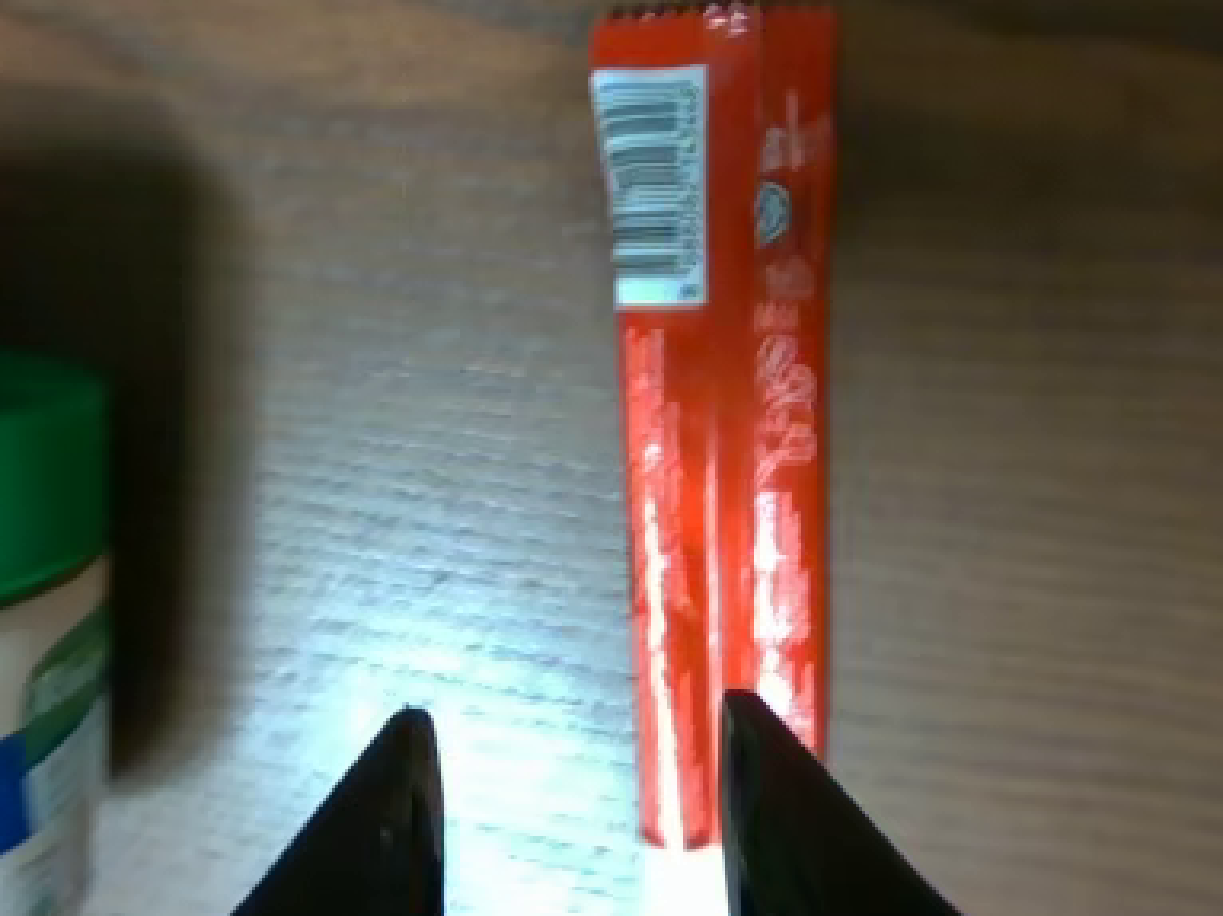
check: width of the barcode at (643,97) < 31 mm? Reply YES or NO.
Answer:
YES
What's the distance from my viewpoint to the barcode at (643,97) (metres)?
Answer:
0.145 m
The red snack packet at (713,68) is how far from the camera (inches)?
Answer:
5.6 in
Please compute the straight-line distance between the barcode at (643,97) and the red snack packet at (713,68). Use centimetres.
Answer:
1.0 cm
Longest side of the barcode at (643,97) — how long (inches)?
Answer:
1.3 in
